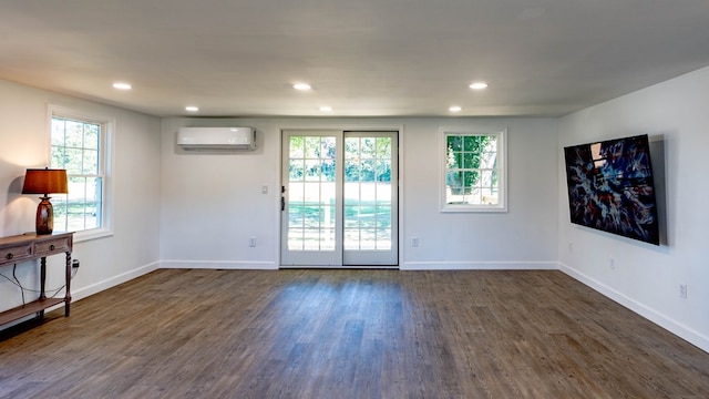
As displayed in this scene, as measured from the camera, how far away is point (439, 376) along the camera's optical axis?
2664mm

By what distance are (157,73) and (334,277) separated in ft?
10.8

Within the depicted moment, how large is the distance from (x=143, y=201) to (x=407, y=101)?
3.90 meters

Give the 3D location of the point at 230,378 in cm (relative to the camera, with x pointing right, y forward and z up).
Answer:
(-84, 264, -121)

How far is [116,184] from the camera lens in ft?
16.3

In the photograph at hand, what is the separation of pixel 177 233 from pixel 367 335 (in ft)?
12.4

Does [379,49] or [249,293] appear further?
[249,293]

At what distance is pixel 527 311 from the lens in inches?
156

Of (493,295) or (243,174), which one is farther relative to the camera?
(243,174)

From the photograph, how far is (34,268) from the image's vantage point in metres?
3.82

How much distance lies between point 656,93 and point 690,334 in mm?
2170

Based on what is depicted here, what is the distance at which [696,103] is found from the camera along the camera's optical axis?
3227 millimetres

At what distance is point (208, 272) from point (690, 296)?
217 inches

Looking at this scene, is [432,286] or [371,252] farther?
[371,252]

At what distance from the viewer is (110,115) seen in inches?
189

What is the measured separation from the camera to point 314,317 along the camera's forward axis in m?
3.83

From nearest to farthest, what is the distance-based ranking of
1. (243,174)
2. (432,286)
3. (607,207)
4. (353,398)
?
(353,398), (607,207), (432,286), (243,174)

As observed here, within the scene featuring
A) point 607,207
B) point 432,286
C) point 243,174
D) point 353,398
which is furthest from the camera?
point 243,174

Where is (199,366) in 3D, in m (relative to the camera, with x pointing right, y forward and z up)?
(-1.12, 2.81, -1.20)

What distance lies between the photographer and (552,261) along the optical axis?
577 cm

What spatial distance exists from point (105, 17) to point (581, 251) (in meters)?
5.54

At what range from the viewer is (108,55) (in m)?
2.86

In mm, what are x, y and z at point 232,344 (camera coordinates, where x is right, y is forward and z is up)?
(-1005, 3199, -1187)
